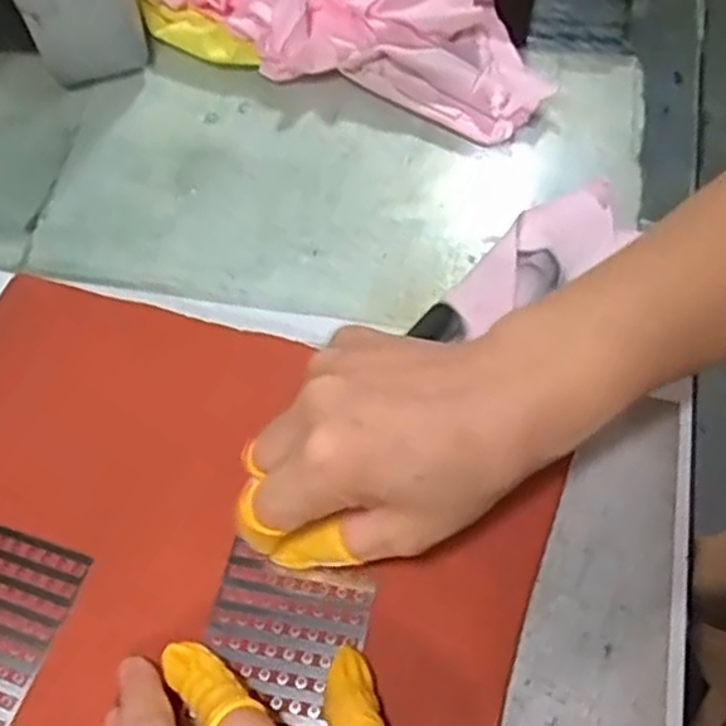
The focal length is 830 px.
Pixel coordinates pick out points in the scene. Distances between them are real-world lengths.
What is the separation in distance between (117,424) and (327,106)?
20.0cm

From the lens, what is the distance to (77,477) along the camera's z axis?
401 mm

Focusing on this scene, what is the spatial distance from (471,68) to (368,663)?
29.5 cm

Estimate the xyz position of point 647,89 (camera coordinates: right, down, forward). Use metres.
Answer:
(0.152, -0.146, 0.437)

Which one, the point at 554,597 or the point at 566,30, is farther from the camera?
the point at 566,30

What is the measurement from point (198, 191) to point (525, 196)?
0.17 metres

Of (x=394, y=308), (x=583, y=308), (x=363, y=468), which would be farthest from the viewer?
(x=394, y=308)

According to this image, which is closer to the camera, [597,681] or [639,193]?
[597,681]

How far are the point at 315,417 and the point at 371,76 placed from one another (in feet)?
0.81

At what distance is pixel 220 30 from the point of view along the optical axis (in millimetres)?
454

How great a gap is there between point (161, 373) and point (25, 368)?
62 mm

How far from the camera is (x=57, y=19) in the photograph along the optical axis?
16.73 inches

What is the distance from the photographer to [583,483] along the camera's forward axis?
324 mm

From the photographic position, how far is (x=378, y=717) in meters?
0.27

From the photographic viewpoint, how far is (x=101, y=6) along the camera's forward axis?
42.6cm

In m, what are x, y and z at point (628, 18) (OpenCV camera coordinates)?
(0.150, -0.195, 0.462)

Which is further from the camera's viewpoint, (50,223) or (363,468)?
(50,223)

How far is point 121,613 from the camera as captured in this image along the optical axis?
0.38 metres

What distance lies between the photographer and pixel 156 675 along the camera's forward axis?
0.934 ft

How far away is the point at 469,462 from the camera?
0.26 m

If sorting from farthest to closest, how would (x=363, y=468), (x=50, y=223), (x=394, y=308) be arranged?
(x=50, y=223) → (x=394, y=308) → (x=363, y=468)

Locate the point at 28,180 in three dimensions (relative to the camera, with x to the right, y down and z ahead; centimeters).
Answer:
(-17.8, -9.7, 44.8)

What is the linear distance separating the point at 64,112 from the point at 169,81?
2.37 inches
